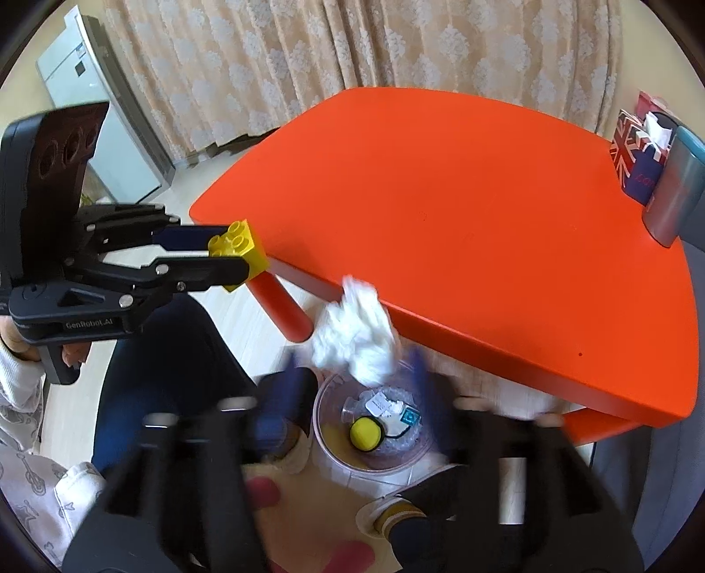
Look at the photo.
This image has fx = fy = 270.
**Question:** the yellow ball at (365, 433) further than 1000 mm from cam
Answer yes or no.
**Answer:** no

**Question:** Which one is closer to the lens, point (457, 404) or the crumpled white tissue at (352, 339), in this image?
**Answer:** point (457, 404)

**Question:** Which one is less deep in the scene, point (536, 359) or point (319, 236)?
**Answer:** point (536, 359)

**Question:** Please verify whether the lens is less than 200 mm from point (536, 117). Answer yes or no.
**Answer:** no

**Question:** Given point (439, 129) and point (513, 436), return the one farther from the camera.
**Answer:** point (439, 129)

